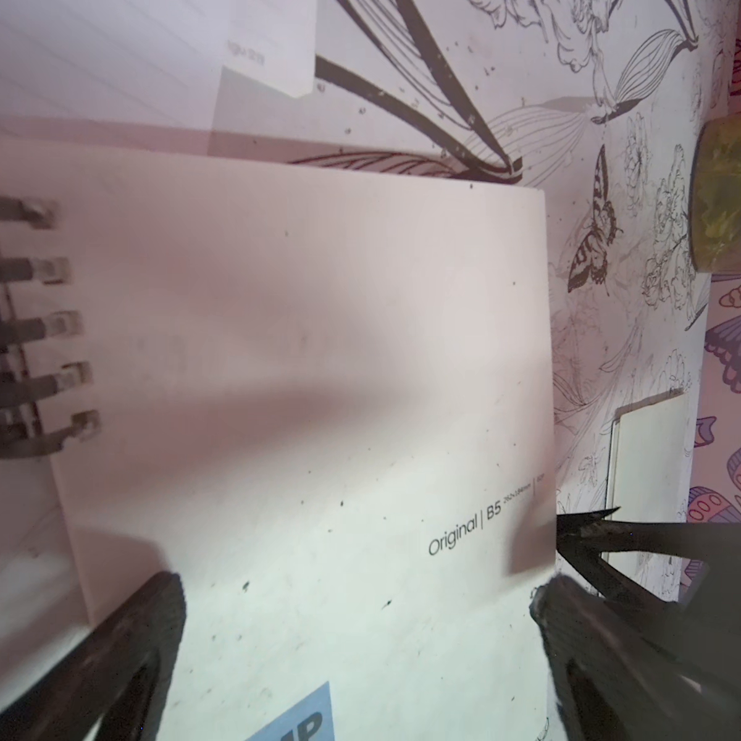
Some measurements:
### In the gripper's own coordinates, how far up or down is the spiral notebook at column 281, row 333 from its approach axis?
up: 4.6 cm

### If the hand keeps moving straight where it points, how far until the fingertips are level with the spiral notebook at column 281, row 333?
3.6 cm

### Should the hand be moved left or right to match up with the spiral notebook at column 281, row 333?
left

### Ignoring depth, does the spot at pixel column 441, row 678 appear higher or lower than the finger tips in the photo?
lower

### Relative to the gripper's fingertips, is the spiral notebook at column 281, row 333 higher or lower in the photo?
higher

